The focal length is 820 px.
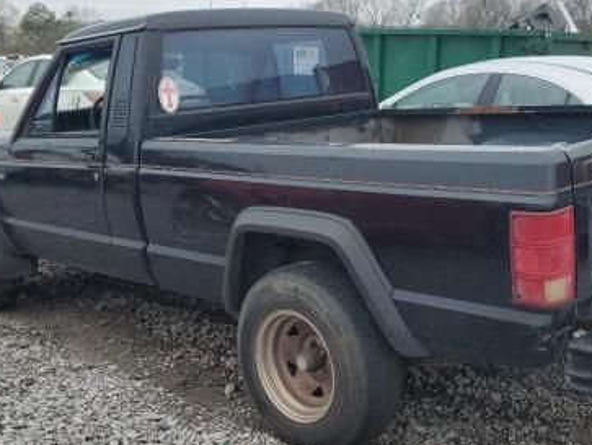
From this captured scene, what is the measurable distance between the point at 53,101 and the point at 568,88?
3.64m

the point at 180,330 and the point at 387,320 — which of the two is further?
the point at 180,330

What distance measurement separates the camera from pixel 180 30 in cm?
424

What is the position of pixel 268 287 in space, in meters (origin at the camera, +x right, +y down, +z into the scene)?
(-0.12, 0.28, 3.44)

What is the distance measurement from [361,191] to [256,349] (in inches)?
37.6

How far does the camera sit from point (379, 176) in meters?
2.98

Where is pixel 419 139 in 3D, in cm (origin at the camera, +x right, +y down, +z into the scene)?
(76, -51, 496)

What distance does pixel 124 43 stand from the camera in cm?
425

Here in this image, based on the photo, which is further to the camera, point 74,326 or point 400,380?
point 74,326

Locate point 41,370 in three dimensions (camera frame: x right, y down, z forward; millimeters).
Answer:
(-1373, 805, 4468)

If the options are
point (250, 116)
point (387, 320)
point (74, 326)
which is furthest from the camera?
point (74, 326)

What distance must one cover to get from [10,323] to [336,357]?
9.73 ft

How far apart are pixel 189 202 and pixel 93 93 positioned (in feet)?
3.91

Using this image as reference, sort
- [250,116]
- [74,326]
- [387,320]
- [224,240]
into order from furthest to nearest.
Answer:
[74,326] > [250,116] > [224,240] > [387,320]

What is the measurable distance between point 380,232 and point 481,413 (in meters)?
1.28

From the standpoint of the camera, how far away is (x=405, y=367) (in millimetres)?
3327

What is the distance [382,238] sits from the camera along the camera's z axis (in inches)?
119

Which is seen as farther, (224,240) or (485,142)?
(485,142)

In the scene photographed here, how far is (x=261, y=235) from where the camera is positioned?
359 cm

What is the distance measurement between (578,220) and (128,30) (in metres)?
2.59

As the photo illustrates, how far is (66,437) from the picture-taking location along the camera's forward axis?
11.9 ft

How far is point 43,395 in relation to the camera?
4.11m

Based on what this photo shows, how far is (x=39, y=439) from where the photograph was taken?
3615mm
